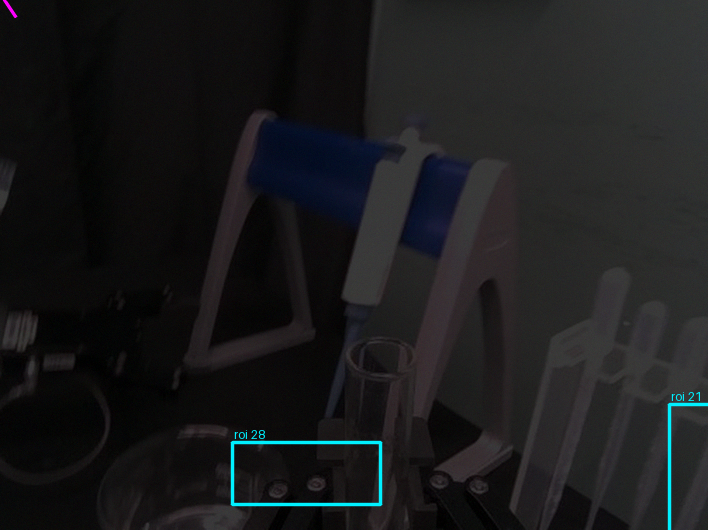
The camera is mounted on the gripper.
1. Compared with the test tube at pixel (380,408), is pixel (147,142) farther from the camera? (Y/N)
Y
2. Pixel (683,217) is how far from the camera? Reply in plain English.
It's roughly 26.0 in from the lens.
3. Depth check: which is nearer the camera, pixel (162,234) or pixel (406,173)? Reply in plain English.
Pixel (406,173) is nearer.
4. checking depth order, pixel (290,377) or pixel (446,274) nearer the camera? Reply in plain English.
Looks like pixel (446,274).
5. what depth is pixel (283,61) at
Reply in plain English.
Around 35.6 in.
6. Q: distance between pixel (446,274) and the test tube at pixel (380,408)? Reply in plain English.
About 9.7 in, straight-line.
